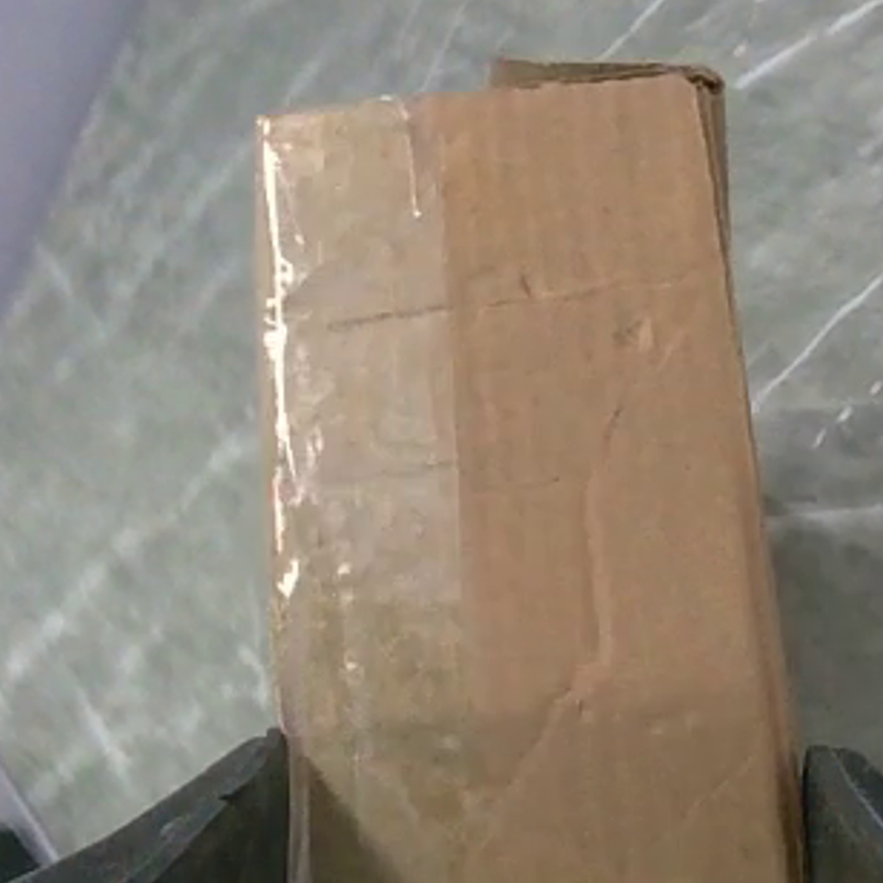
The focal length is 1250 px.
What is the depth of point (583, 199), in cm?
15.5
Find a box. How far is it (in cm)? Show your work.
Position in the image: (534, 506)
Opposite edges: (280, 706), (784, 680)
Apparent size = √((784 - 280)² + (706 - 680)²) = 505 px
True size ≈ 5.7 cm
Distance from the camera = focal length · true size / apparent size = 1250 · 5.7 / 505 = 14.1 cm
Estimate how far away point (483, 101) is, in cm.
15.8
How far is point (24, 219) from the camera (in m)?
0.57
